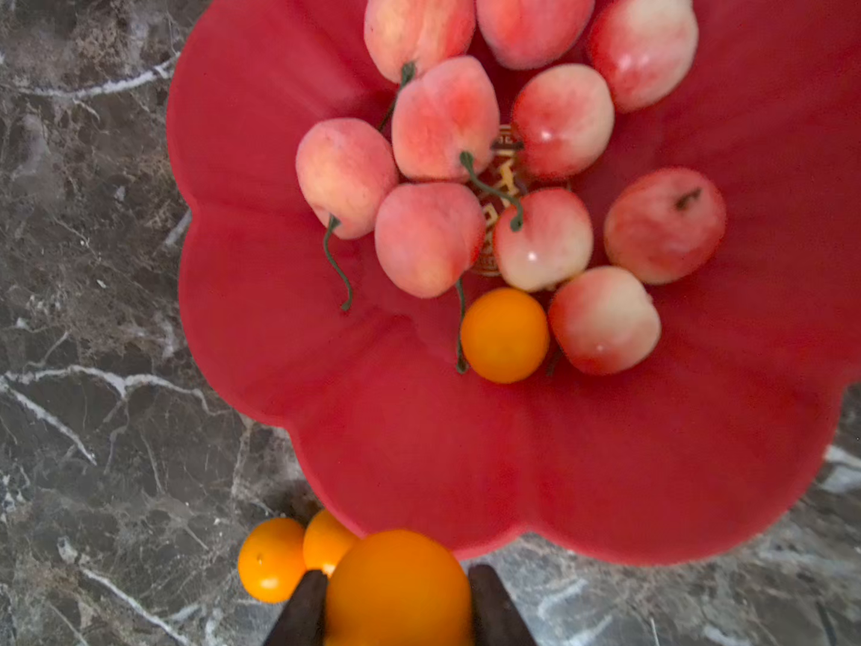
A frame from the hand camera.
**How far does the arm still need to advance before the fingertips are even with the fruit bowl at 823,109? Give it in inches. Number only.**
3.0

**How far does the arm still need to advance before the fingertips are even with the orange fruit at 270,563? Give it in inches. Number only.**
2.2

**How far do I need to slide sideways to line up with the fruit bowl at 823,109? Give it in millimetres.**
right: 125

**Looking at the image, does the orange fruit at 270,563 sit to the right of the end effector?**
no

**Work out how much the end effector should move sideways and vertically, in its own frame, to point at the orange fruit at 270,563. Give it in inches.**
left: 2.2; down: 2.5

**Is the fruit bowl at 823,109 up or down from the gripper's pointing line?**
up

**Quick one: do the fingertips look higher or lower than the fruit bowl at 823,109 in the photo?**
lower

